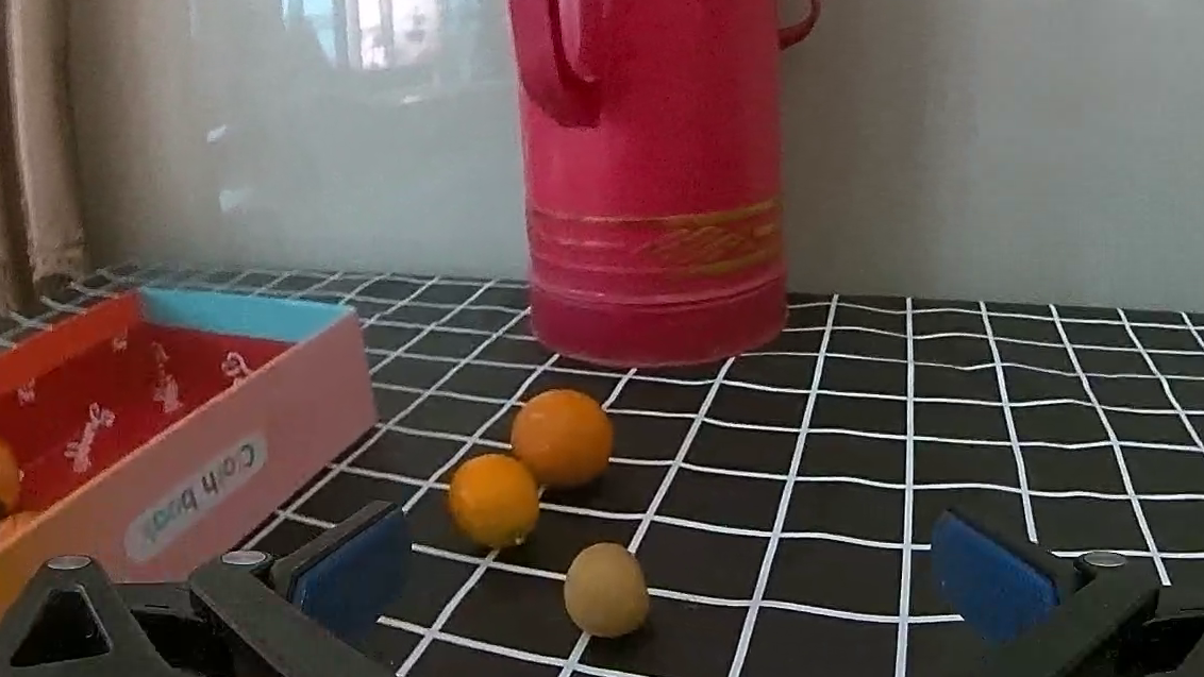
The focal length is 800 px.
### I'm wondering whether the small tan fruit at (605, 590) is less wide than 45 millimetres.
Yes.

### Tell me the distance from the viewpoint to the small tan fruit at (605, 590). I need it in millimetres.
Approx. 214 millimetres.

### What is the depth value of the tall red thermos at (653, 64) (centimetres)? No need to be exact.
Approx. 36 centimetres.

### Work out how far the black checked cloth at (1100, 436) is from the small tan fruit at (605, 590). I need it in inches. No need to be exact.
Approx. 9 inches.

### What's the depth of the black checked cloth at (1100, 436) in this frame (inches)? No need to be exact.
Approx. 12 inches.

